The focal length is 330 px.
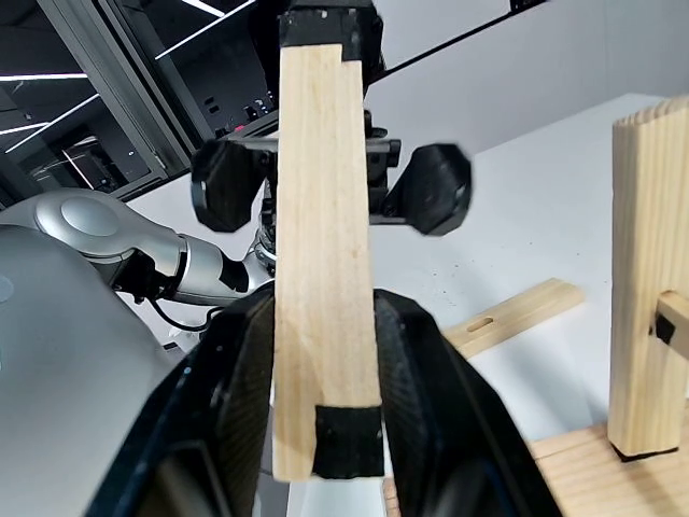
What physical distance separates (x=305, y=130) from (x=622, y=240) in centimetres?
15.8

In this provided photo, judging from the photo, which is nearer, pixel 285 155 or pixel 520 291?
pixel 285 155

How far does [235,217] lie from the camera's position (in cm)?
16.4

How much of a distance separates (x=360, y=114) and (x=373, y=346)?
3.02 inches

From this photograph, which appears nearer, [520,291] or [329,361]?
[329,361]

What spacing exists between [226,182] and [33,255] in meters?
0.184

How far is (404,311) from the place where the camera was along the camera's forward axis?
0.079 meters

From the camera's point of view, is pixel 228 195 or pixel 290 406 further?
pixel 228 195

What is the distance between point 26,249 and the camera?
231 millimetres

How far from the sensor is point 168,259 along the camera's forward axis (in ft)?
1.076

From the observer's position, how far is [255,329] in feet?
0.253

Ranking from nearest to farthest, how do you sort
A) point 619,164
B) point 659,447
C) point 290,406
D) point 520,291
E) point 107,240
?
point 290,406 → point 619,164 → point 659,447 → point 107,240 → point 520,291

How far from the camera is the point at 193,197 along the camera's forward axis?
5.62 inches

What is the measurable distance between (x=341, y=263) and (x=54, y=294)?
23.7 cm

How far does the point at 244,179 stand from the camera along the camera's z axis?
0.570 ft

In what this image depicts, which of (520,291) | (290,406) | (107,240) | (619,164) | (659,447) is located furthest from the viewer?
(520,291)

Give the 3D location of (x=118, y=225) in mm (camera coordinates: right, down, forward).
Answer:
(-196, -47, 293)

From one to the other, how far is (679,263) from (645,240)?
0.076 ft

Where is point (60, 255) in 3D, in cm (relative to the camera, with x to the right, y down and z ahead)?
(-20.9, -1.7, 24.6)

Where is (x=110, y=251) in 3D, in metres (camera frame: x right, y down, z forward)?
(-0.196, -0.023, 0.282)

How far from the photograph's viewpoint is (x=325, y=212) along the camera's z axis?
0.337ft

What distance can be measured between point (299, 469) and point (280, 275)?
0.054 meters

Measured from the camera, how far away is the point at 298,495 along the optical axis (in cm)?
31.0
